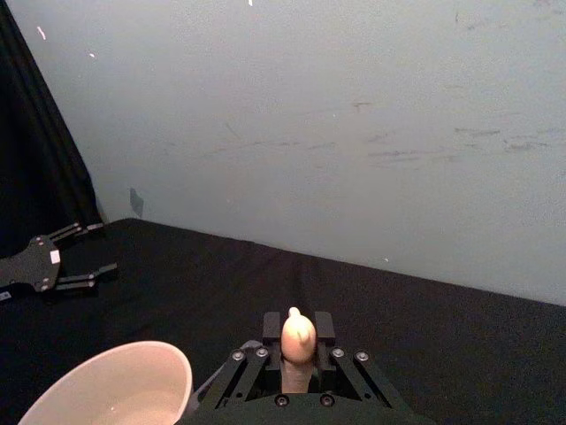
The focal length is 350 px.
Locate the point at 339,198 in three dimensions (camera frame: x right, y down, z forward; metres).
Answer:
(0.079, -0.019, 0.474)

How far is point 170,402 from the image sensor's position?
0.305 m

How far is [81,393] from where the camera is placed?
293mm

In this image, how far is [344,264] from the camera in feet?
1.622

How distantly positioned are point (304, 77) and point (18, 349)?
51.7 cm

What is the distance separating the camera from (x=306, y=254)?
559mm

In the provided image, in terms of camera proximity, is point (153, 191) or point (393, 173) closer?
point (393, 173)

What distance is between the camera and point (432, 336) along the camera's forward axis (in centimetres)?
34.8

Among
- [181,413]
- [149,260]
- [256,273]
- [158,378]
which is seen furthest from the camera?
[149,260]

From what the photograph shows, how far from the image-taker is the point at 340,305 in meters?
0.416

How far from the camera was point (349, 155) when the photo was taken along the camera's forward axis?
43.6cm

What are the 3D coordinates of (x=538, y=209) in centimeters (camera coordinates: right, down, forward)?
(25.0, -0.3, 33.5)

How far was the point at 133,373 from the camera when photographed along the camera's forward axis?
30.8 centimetres

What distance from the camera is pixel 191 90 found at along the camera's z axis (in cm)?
55.8

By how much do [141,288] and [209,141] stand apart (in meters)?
0.263

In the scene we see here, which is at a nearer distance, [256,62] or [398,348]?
[398,348]

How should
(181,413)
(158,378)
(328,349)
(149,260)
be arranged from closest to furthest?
(328,349) < (181,413) < (158,378) < (149,260)

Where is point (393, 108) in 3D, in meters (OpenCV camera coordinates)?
(0.123, -0.114, 0.378)

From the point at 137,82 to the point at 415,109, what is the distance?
1.652 feet

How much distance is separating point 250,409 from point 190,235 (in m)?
0.630

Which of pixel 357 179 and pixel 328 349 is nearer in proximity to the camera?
pixel 328 349

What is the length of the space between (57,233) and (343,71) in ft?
1.252

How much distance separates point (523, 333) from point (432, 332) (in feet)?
0.264
